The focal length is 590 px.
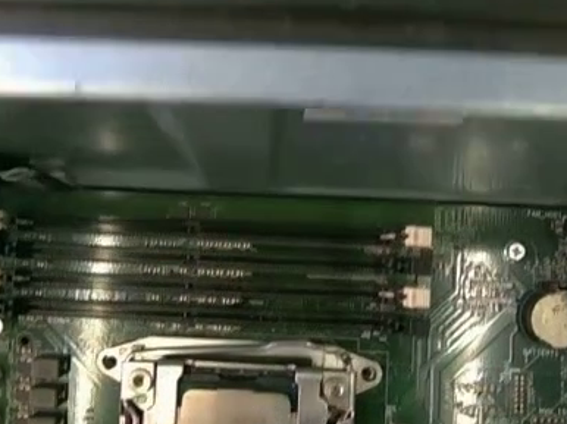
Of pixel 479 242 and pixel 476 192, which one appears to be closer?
pixel 476 192

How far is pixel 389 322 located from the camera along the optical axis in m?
0.209

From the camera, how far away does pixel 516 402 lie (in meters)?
0.213

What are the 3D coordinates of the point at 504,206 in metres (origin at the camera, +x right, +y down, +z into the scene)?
(0.081, -0.002, 0.219)

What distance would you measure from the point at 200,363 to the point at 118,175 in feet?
0.236

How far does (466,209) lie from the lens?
218 mm

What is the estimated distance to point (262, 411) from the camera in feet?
0.657

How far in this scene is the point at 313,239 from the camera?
0.700 ft

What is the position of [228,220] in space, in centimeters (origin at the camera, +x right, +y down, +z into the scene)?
(-2.0, 0.3, 21.3)

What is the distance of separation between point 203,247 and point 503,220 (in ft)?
0.362

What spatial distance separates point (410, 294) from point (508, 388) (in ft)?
0.183

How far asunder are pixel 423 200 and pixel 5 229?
149 mm

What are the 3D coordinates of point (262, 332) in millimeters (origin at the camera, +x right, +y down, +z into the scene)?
(-8, 44, 209)

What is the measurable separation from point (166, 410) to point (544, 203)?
0.152 meters

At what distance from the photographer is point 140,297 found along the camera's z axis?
0.684 feet

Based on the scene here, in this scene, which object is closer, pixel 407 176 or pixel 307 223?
pixel 407 176

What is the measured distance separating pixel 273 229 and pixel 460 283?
7.1 centimetres

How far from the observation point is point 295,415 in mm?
202

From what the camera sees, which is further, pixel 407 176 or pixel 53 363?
pixel 53 363

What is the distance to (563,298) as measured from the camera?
0.211m

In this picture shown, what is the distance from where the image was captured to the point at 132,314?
0.681ft
